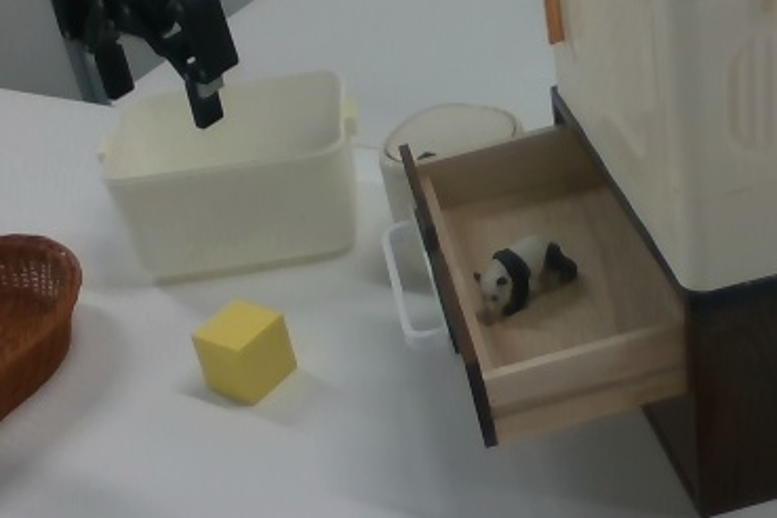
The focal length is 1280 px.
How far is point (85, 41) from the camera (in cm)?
90.7
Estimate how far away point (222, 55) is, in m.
0.853
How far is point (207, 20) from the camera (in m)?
0.839
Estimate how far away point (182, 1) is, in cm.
81.7
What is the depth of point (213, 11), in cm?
83.5
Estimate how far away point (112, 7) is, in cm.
86.5
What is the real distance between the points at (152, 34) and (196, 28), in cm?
4.0
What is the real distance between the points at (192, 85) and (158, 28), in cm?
4.3
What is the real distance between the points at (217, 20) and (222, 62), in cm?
2.8
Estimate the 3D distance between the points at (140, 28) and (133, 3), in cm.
1.7
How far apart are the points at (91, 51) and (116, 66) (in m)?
0.023
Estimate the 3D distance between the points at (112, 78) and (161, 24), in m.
0.097
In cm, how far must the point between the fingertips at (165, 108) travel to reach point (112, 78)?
4.7
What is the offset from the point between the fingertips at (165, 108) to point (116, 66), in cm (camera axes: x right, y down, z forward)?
-3.7, -3.1, 0.9
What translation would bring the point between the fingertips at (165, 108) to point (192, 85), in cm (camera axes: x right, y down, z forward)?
3.1, -1.0, -5.1
